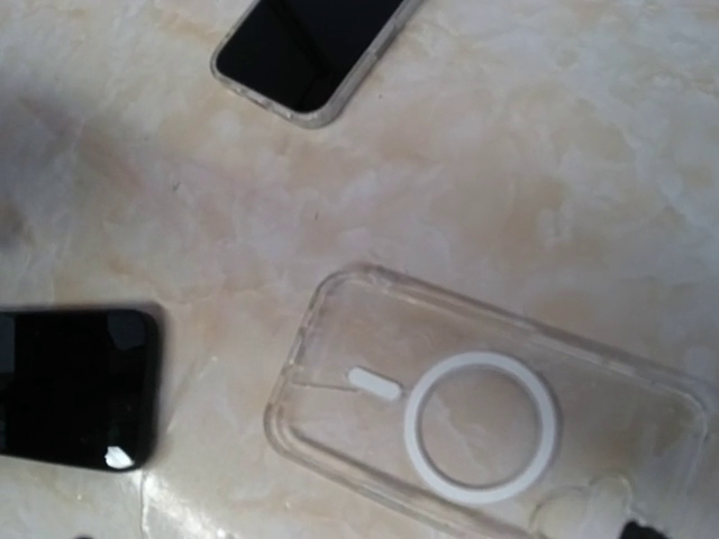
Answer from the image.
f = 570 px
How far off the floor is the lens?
It's 214 millimeters up.
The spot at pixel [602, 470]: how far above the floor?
It's 0 millimeters up.
